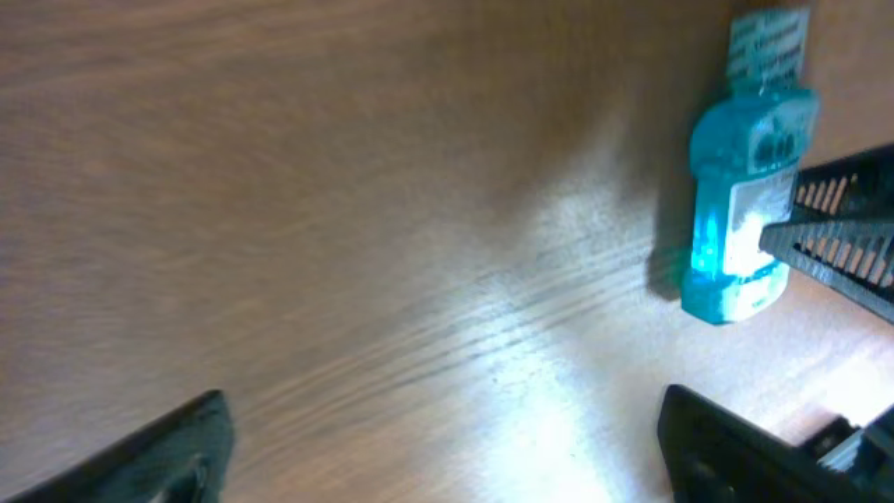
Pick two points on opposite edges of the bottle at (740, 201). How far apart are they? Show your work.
Actual span ≈ 13.7 cm
Opposite edges: (718, 323), (760, 93)
Span in pixels = √((760 − 718)² + (323 − 93)²) = 234 px
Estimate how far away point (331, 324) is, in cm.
20.1
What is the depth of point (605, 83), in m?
0.22
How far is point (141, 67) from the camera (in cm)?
14.2
